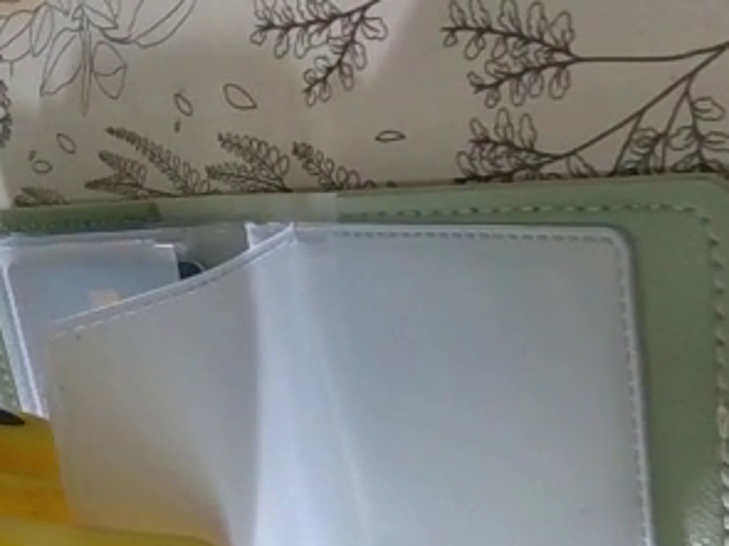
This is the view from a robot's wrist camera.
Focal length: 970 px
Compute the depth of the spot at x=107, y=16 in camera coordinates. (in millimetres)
About 167 millimetres
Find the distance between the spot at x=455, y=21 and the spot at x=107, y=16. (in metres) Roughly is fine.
About 0.07 metres
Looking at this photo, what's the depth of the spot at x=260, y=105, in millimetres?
About 151 millimetres
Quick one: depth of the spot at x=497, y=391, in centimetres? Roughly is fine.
About 13 centimetres
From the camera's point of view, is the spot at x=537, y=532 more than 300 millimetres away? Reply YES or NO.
NO
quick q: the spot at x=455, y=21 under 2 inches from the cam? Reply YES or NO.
NO
